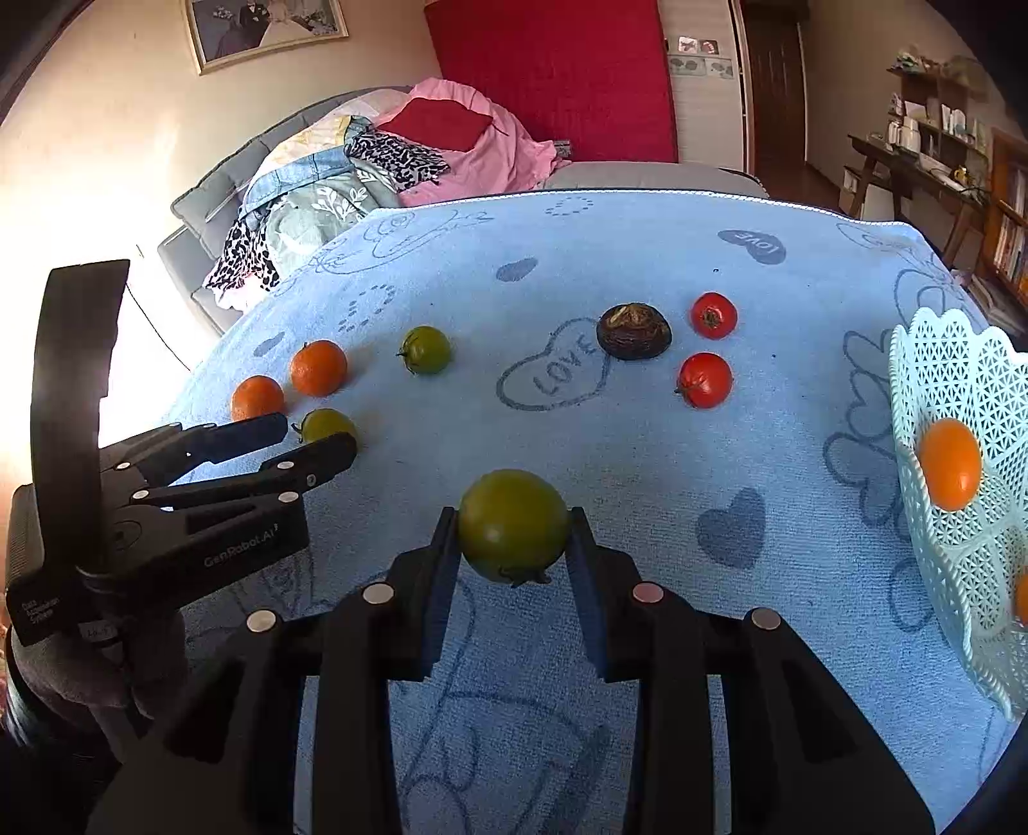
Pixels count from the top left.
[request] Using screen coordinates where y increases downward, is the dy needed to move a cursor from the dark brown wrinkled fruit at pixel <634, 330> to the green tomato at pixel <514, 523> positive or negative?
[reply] positive
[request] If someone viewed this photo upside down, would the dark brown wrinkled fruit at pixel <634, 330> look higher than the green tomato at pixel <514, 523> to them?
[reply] no
